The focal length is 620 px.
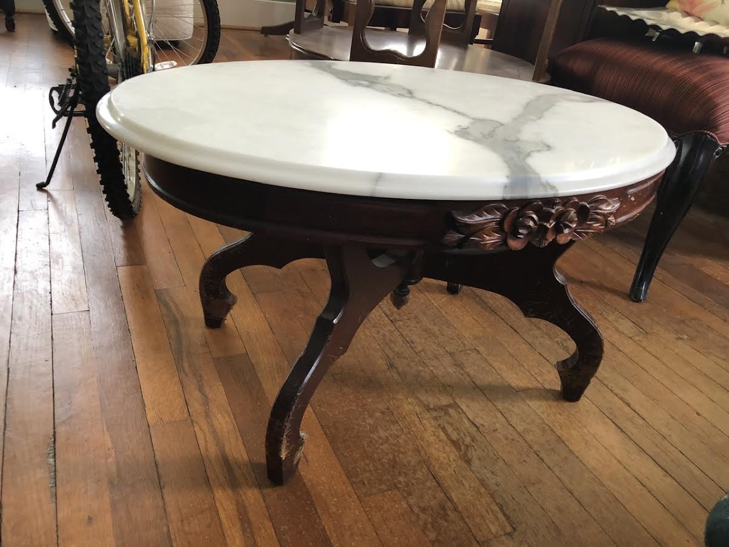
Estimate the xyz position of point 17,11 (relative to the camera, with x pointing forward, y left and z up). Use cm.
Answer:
(346, 193, 145)

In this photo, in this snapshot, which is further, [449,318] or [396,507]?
[449,318]

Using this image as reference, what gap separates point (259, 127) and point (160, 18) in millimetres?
2708

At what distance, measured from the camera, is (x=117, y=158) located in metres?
1.43

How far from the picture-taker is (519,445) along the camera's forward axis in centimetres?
101

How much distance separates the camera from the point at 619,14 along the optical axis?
162 cm

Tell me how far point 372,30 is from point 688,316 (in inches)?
54.3

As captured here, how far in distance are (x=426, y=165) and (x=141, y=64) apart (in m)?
1.12

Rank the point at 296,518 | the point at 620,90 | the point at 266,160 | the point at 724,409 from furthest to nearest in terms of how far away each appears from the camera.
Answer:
the point at 620,90, the point at 724,409, the point at 296,518, the point at 266,160

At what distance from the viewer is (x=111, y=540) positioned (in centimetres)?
79

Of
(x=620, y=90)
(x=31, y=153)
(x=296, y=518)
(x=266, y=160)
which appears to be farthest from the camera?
(x=31, y=153)

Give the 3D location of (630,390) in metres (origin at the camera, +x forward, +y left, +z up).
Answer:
(1.16, -0.50, -0.22)

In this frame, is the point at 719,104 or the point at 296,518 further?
the point at 719,104

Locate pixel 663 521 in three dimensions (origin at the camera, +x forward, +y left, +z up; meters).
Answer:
(0.90, -0.43, -0.36)

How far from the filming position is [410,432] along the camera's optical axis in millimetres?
1007

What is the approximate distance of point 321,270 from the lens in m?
1.46

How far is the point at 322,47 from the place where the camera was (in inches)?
68.1

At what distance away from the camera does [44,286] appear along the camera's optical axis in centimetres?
125

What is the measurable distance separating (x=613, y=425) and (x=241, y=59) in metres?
2.62

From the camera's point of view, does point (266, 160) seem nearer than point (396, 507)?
Yes

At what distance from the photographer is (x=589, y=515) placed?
0.90 meters

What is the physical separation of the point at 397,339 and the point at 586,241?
2.62ft

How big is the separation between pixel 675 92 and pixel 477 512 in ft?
3.32
